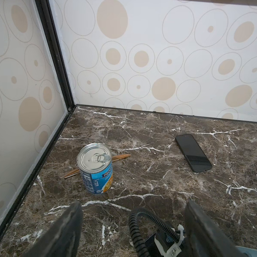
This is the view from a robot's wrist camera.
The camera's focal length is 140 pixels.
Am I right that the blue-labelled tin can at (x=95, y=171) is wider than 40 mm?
yep

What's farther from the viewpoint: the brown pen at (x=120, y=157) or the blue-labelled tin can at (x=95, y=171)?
the brown pen

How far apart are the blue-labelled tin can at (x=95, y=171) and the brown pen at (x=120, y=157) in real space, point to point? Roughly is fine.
~167 mm

